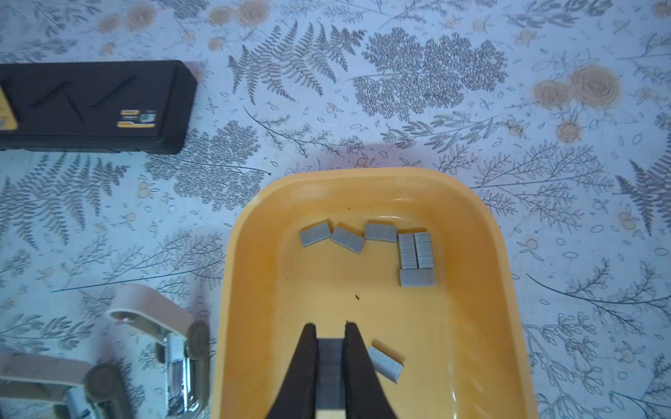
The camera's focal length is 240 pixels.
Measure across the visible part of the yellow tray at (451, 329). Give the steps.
True size ≈ 16.5 cm
Opposite edges: (222, 293), (514, 293)
Size in the image = 514 - 222 = 292 px
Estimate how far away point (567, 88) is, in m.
0.225
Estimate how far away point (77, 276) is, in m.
0.220
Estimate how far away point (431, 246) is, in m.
0.194
